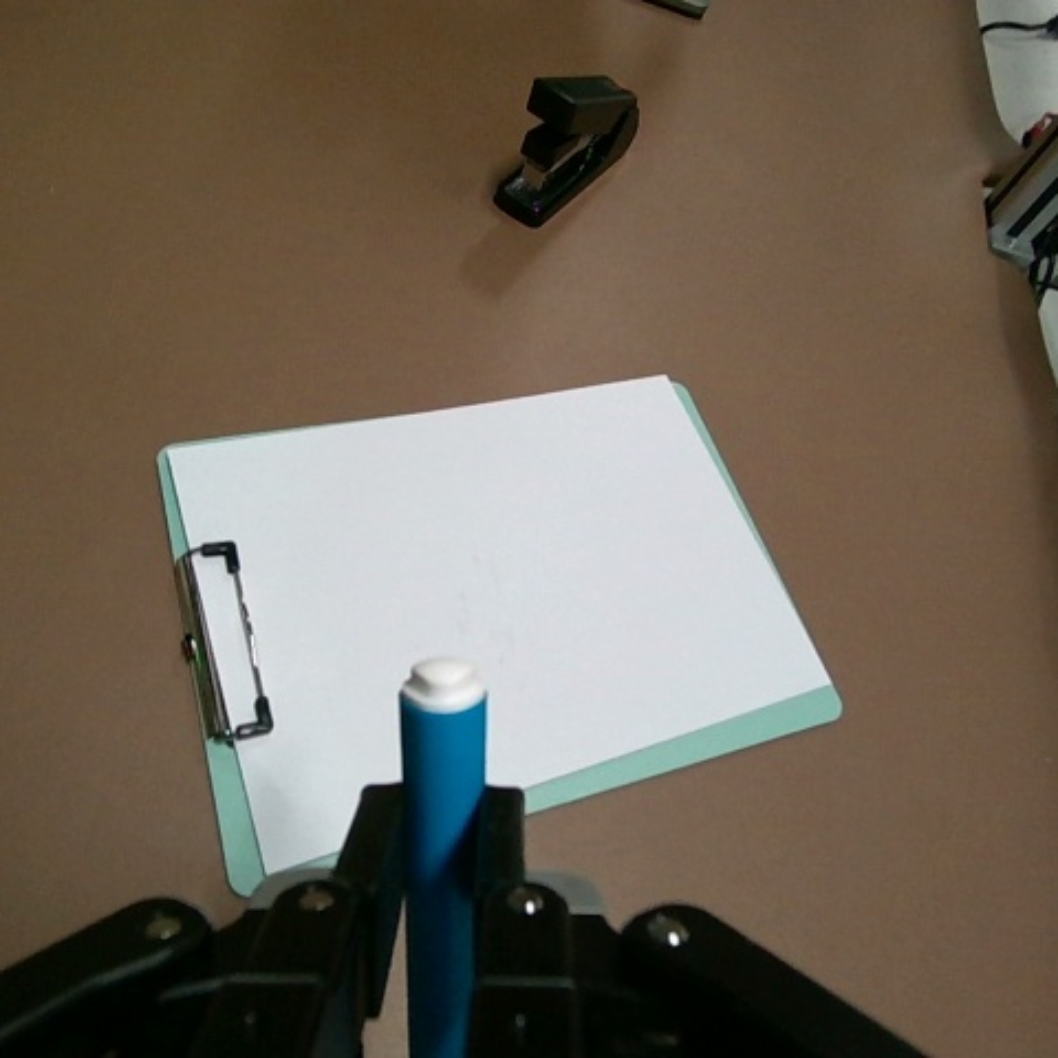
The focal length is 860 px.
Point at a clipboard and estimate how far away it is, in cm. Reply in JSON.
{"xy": [565, 541], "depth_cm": 45.4}
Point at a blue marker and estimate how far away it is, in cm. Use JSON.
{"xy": [441, 695], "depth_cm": 14.4}
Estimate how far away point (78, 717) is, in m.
0.358
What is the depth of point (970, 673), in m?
0.473
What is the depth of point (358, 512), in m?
0.435
